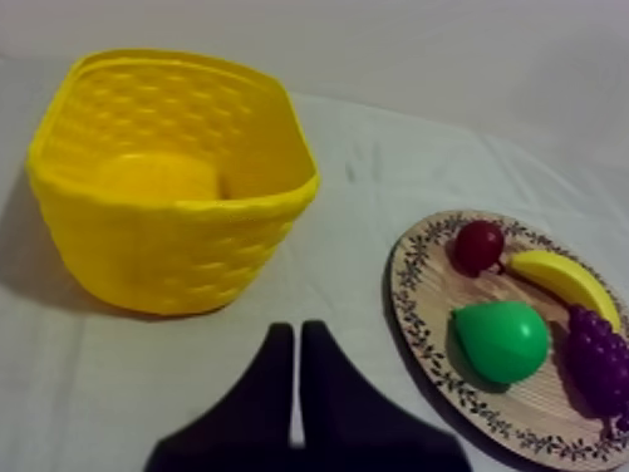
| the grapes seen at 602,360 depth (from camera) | 35.9 cm |
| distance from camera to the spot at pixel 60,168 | 33.4 cm |
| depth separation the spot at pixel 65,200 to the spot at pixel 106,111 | 16.9 cm |
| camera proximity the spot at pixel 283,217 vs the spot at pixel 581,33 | The spot at pixel 283,217 |
